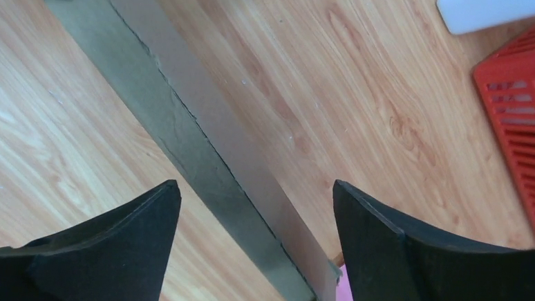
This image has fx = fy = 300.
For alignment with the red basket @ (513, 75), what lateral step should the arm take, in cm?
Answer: right: 24.6 cm
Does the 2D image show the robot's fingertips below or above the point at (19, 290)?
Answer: above
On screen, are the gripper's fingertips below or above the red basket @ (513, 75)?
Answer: below
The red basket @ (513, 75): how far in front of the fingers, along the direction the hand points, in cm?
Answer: 15.1 cm
